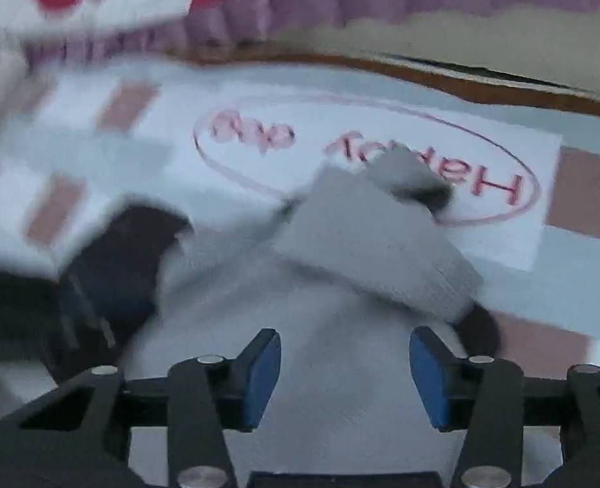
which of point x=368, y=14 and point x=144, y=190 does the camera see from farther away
Point x=144, y=190.
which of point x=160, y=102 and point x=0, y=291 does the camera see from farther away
Point x=160, y=102.
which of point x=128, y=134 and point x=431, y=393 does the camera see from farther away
Point x=128, y=134.
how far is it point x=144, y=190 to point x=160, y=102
Roughly 11.4 centimetres.
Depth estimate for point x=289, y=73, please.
Roughly 41.5 centimetres.
